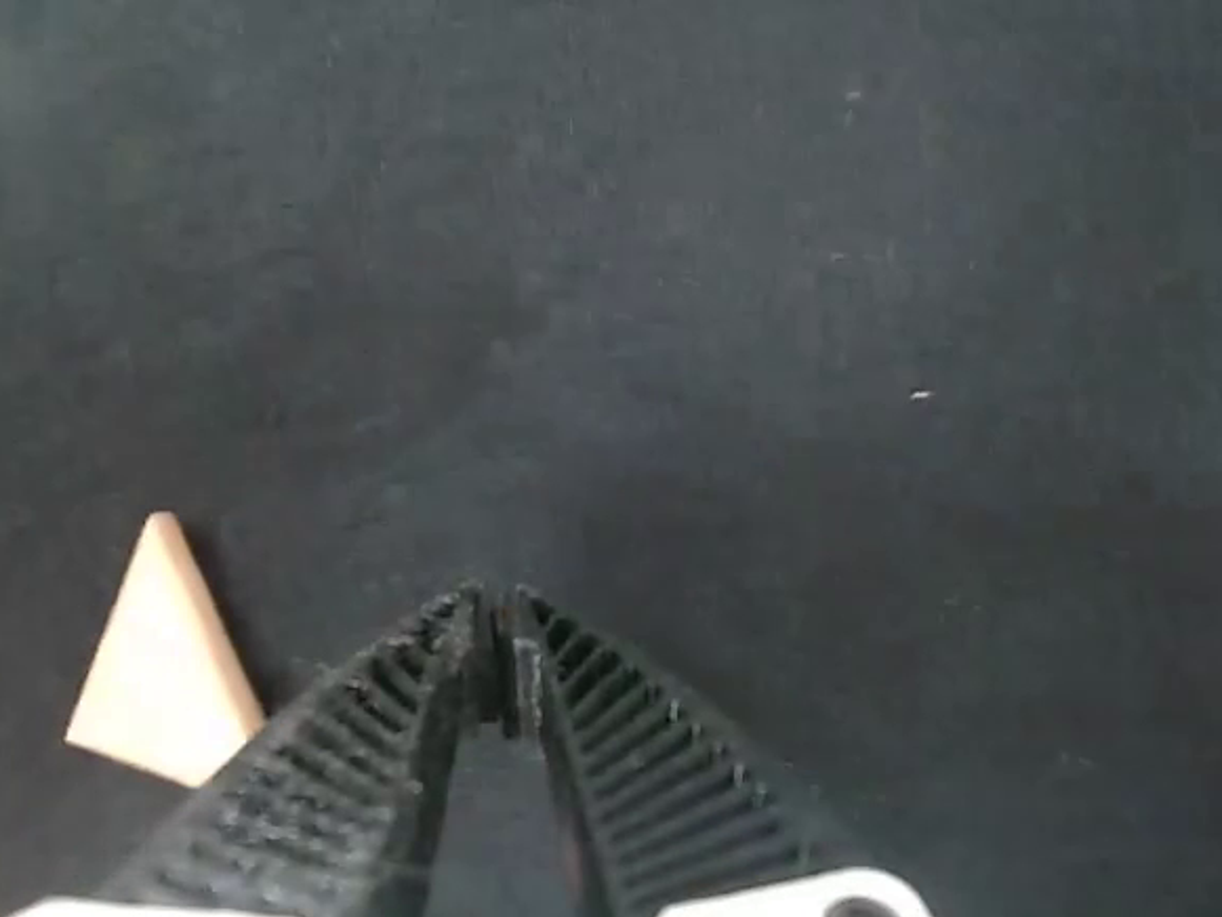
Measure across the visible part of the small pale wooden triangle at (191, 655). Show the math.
Real span ≈ 2.3 cm
Edges: (105, 623), (247, 676)
Span in pixels = √((247 − 105)² + (676 − 623)²) = 152 px
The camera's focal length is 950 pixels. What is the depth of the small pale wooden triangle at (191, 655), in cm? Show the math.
Depth = focal length × real span ÷ span in pixels = 950 × 2.3 ÷ 152 = 14.4 cm
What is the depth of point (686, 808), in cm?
9.1
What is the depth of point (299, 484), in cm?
14.9
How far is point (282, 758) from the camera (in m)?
0.10
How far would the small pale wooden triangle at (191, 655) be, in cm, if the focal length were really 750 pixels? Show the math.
Depth = focal length × real span ÷ span in pixels = 750 × 2.3 ÷ 152 = 11.3 cm
